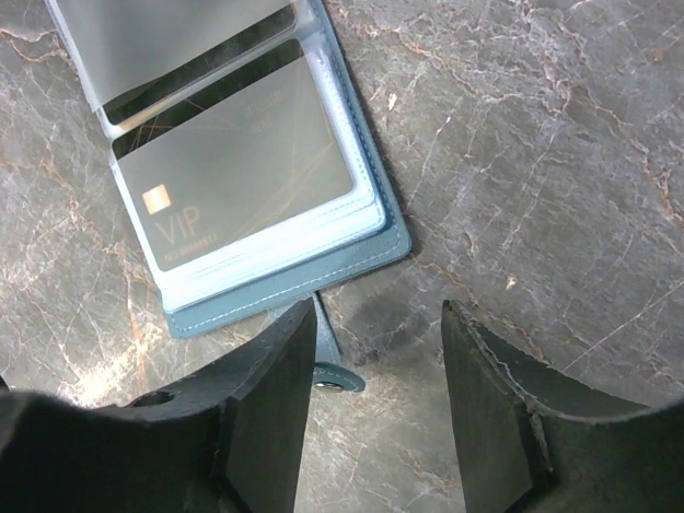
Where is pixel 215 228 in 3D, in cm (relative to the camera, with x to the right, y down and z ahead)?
(-4.5, -1.0, 17.5)

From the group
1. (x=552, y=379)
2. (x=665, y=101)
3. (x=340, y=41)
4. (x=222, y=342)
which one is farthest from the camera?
(x=222, y=342)

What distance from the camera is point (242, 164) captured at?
16.8 centimetres

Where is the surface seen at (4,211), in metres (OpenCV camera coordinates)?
(-0.154, -0.021, 0.229)

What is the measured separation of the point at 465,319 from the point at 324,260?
59 millimetres

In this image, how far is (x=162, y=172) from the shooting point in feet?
0.590

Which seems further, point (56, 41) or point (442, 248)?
point (56, 41)

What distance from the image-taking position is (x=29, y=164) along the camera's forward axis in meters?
0.221

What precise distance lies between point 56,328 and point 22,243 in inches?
1.66

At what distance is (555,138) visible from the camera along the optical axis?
143 millimetres

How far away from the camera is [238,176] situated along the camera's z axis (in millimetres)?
169

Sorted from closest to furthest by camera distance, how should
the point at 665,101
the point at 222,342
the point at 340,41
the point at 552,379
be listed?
the point at 552,379 < the point at 665,101 < the point at 340,41 < the point at 222,342

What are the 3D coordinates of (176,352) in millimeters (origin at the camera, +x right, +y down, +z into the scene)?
(-68, 40, 203)

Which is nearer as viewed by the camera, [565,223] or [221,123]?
[565,223]

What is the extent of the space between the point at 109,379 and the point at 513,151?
0.193m

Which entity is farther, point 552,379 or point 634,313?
point 634,313

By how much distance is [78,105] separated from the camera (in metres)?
0.209

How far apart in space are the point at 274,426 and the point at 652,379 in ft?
0.391

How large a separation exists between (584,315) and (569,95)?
0.227 ft

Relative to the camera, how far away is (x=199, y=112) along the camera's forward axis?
17.2 centimetres

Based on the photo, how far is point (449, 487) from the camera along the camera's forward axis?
0.166 meters

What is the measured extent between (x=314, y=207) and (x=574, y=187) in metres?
0.084

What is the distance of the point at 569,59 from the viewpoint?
13.9 centimetres
